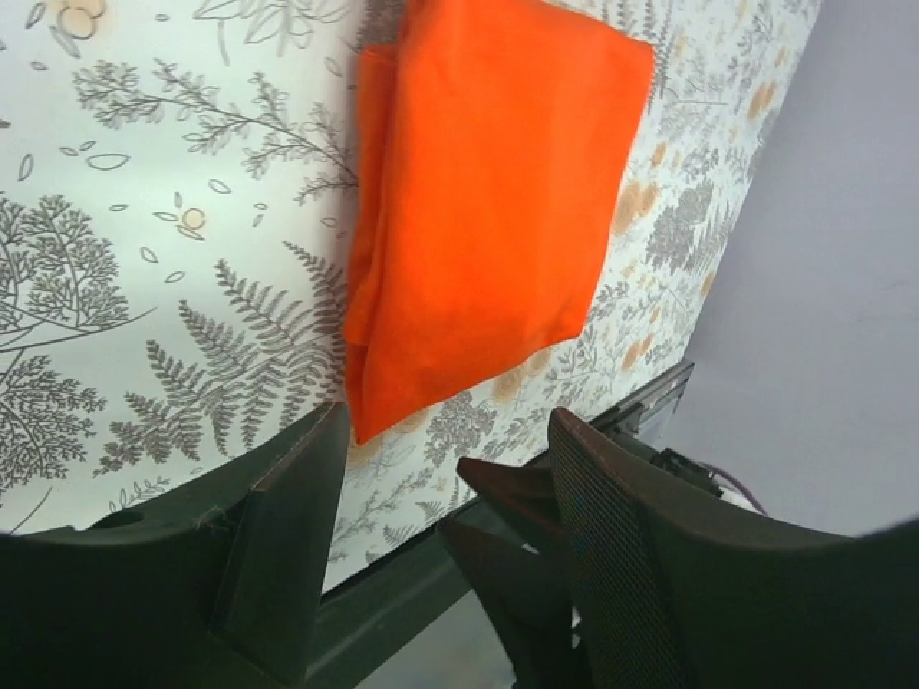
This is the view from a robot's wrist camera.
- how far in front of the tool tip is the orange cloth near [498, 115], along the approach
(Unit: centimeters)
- ~15.1 centimetres
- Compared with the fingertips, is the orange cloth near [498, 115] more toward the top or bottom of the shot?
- top
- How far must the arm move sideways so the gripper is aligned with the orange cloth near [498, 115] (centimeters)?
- 2.2 centimetres right
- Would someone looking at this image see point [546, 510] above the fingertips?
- no
